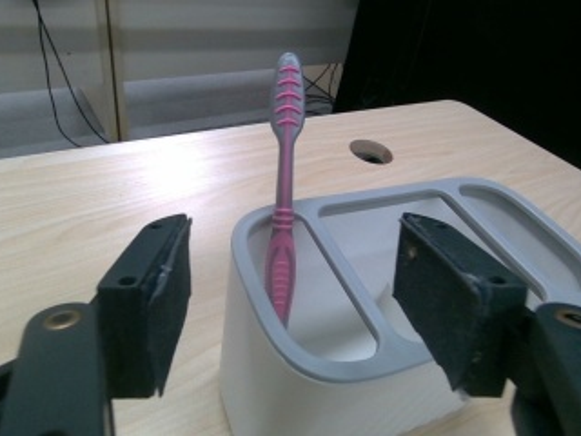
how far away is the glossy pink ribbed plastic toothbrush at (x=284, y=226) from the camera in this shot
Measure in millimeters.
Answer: ~154 millimeters.
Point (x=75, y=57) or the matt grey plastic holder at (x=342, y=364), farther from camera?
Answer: Point (x=75, y=57).
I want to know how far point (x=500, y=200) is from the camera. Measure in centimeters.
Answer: ~20.9 centimeters.
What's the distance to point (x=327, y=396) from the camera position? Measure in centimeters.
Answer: ~12.1 centimeters.
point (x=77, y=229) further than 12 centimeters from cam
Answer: Yep.
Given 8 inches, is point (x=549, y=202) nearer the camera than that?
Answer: Nope.
